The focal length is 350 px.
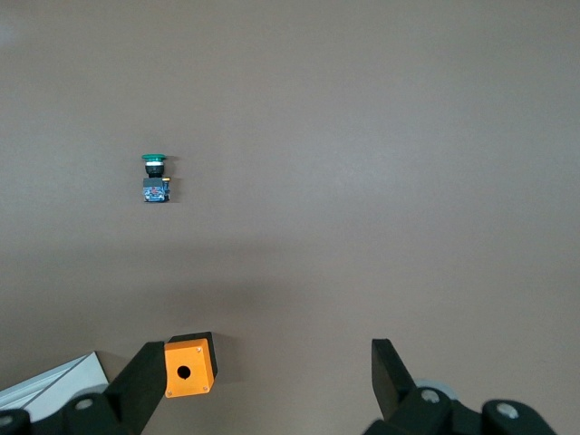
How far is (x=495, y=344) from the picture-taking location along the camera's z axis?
0.61m

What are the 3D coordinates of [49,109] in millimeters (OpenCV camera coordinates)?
(-417, -188, 596)

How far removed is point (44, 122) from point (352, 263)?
1.907 feet

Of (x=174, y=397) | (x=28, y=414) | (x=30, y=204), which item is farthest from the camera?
(x=30, y=204)

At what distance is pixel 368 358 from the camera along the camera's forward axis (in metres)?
0.61

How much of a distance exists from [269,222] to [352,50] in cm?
31.9

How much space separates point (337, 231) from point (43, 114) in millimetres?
544

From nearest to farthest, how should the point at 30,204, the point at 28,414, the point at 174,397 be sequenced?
the point at 28,414 < the point at 174,397 < the point at 30,204

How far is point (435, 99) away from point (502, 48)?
0.14 meters

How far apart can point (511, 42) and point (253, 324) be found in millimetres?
643

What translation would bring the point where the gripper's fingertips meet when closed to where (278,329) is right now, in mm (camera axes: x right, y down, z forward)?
(-13, 134, 452)

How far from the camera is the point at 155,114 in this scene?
1.945 feet

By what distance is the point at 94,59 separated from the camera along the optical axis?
1.931 feet

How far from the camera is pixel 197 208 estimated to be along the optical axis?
0.60 meters

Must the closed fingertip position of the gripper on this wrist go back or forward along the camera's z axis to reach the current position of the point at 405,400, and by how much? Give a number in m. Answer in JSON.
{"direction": "back", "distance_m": 0.056}

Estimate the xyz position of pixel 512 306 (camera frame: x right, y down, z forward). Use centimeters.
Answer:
(38.1, 15.2, 60.2)

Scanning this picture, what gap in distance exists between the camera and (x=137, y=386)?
0.12 m

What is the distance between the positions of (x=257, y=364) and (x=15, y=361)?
437 mm

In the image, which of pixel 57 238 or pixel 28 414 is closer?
pixel 28 414

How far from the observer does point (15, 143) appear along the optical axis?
23.66 inches

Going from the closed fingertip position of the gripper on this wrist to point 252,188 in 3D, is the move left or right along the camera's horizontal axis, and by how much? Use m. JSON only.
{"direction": "left", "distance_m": 0.057}

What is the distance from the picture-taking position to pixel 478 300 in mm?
603

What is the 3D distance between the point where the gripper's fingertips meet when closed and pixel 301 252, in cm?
44.1

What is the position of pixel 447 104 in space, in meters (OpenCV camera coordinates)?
(0.258, -0.191, 0.581)

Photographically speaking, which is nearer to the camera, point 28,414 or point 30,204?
point 28,414

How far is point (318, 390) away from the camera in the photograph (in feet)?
2.04
